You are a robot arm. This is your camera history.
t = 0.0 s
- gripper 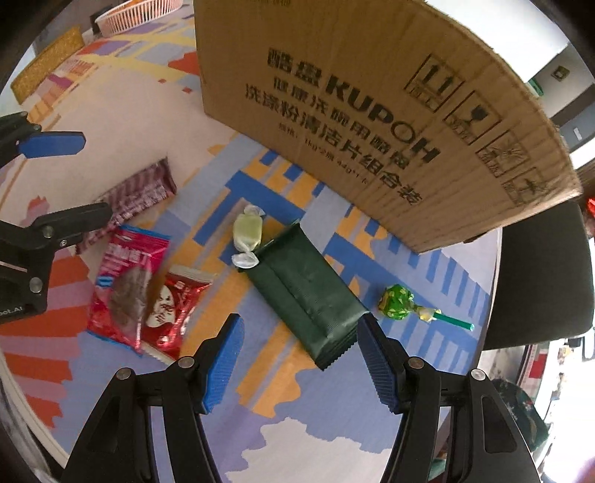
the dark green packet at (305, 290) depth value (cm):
14.3
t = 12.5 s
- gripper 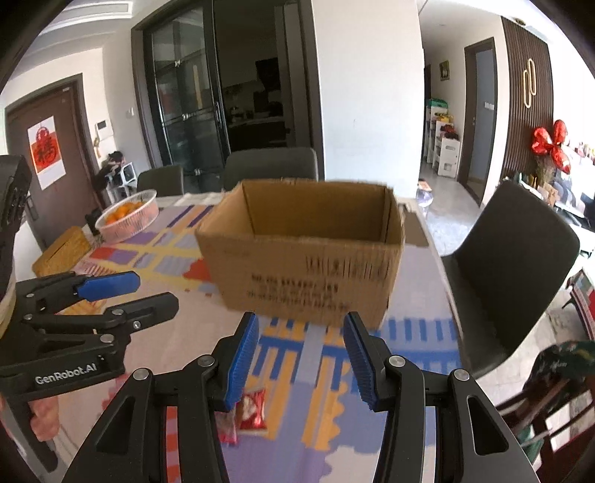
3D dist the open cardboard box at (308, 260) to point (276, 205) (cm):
16.9
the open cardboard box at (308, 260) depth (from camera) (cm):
22.9
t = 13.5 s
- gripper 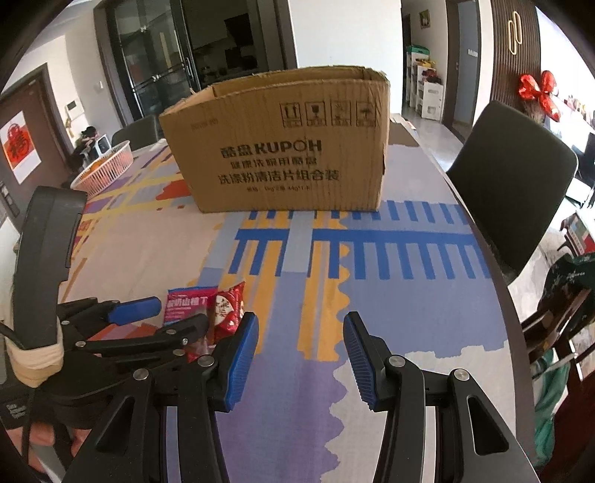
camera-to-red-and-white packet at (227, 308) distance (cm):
17.5
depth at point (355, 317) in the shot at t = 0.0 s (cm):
14.8
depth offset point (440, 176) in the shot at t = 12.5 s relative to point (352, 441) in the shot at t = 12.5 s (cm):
270.8
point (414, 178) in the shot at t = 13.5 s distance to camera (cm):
29.7
